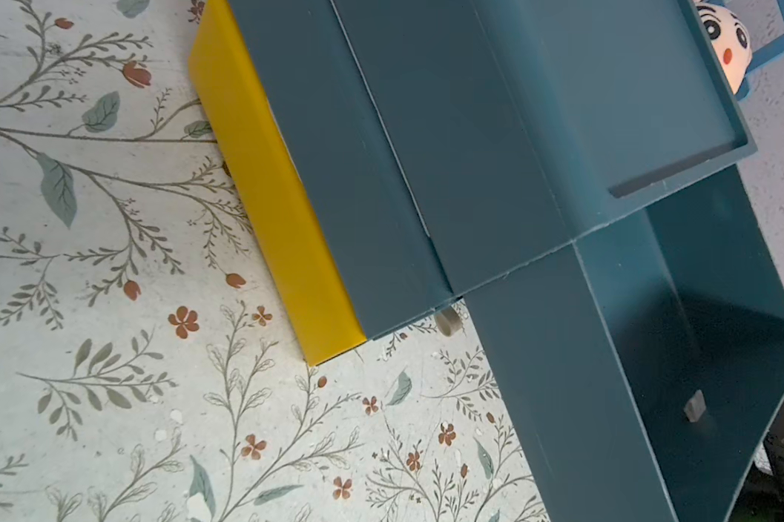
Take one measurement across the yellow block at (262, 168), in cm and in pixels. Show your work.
Physical size: about 19.1 cm
Edge pixels: (201, 21), (338, 353)
Size in the image = sqrt((338 - 201)^2 + (353 - 21)^2) = 359 px
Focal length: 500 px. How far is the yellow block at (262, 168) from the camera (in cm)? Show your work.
Depth = focal length * physical size / size in the image = 500 * 19.1 / 359 = 26.6 cm
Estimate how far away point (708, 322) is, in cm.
31.8
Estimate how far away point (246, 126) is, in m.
0.28
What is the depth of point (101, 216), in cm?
27.5
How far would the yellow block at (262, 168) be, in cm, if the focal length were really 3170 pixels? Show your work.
Depth = focal length * physical size / size in the image = 3170 * 19.1 / 359 = 168.7 cm
